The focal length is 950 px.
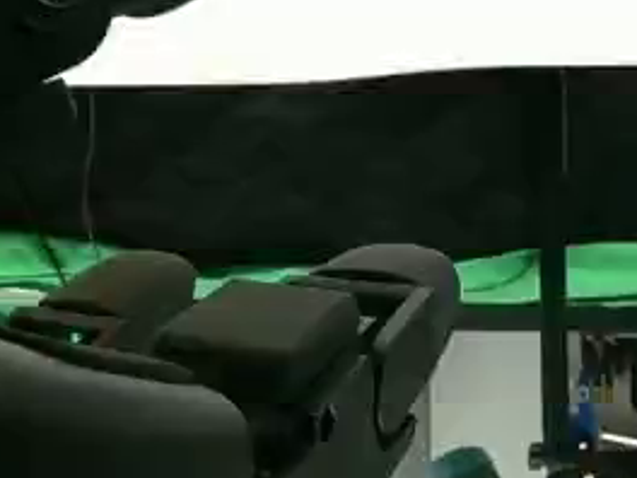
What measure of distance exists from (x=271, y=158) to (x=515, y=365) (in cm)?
91.3

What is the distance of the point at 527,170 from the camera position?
2.876ft

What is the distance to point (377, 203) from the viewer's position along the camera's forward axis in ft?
2.810

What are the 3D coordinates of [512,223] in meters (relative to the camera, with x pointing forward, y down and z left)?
(0.880, -0.016, -0.177)

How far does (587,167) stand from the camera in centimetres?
89.6

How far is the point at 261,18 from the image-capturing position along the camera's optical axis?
452 mm

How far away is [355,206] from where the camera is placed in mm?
853

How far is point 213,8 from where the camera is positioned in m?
0.438

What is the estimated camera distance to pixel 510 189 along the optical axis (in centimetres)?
87.7

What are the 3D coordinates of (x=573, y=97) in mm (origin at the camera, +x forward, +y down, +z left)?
(888, -133, -236)

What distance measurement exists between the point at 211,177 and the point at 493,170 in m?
0.258

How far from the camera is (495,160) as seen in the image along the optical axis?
0.873 meters

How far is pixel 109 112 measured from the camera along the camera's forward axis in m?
0.811

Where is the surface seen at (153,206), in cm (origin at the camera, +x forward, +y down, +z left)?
(82.2, -2.9, 14.5)
